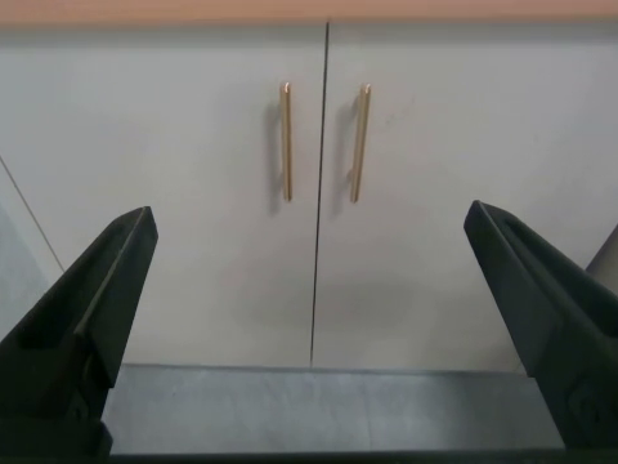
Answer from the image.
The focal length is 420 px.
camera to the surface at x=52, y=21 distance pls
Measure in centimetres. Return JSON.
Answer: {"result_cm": 36.7}
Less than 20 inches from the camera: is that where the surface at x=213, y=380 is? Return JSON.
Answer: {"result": false}
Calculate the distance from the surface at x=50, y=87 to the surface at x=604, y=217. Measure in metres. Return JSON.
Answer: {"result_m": 0.671}
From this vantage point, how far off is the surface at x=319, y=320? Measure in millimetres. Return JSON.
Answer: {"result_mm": 709}
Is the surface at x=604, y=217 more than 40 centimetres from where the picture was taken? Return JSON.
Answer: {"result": true}
